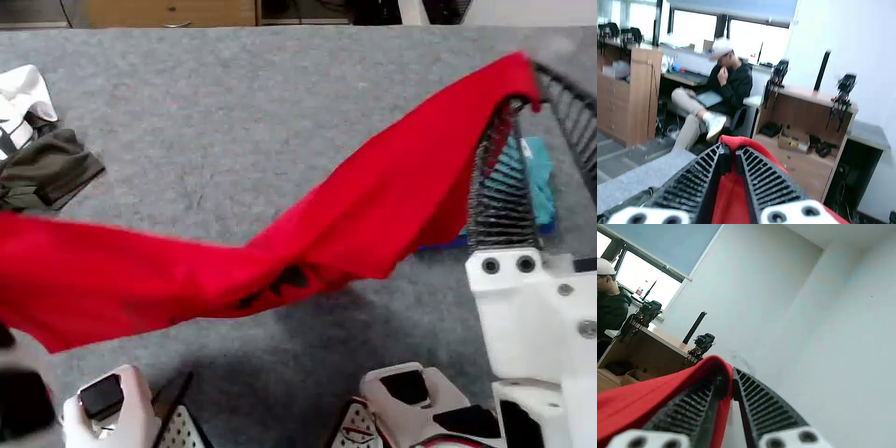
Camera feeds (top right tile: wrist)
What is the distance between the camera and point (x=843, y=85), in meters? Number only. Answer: 1.019
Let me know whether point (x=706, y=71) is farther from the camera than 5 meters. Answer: no
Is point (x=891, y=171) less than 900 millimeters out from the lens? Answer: no
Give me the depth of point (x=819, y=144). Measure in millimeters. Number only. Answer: 1289
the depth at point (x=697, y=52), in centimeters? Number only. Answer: 225.4
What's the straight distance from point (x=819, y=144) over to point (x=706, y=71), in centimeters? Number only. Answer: 141.6
